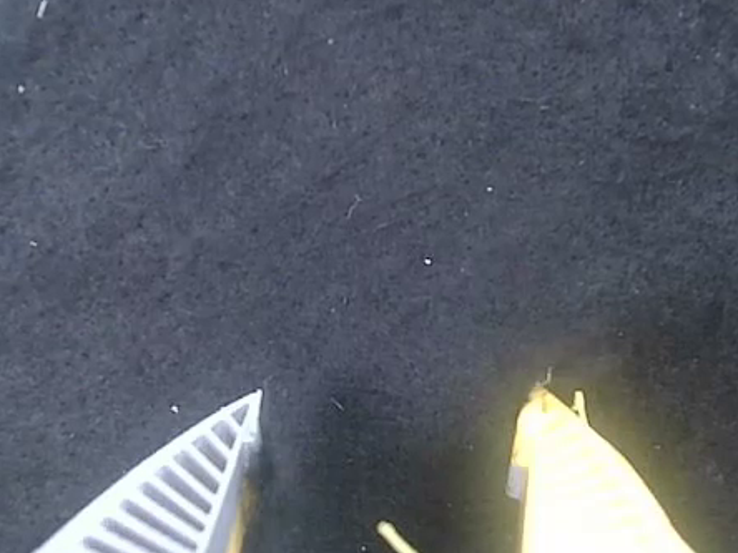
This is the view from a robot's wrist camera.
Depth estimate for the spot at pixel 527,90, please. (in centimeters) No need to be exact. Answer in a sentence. The z-distance from the camera to the spot at pixel 527,90 is 15 cm.
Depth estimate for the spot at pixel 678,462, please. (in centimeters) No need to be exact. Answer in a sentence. The z-distance from the camera to the spot at pixel 678,462 is 16 cm.
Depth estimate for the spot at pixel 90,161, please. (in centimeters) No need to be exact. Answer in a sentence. The z-distance from the camera to the spot at pixel 90,161 is 14 cm.
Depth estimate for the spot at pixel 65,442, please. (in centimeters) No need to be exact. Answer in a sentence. The z-distance from the camera to the spot at pixel 65,442 is 15 cm.
